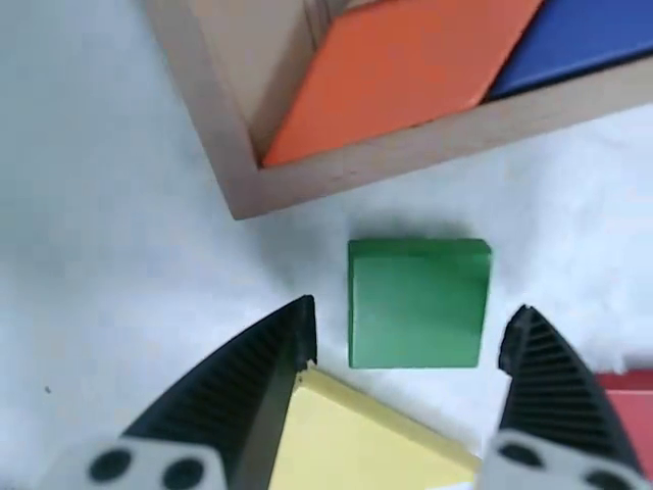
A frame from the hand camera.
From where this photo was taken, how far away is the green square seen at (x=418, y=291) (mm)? Roughly 110 millimeters.
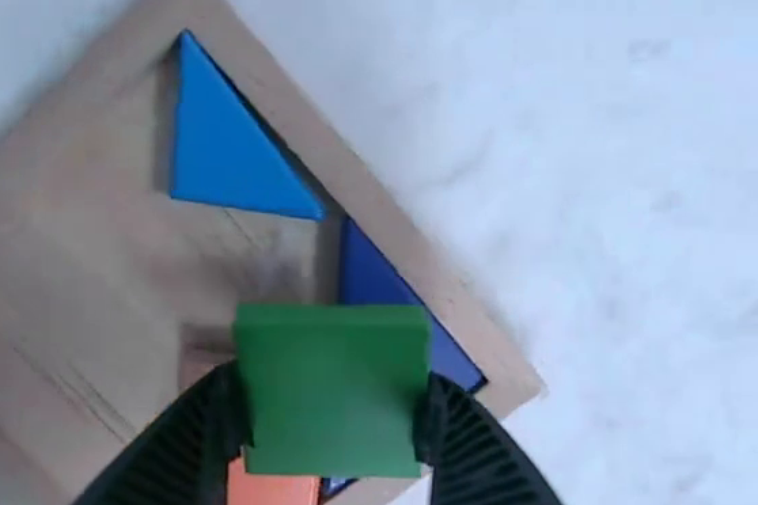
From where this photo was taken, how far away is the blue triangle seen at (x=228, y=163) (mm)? Roughly 126 millimeters.
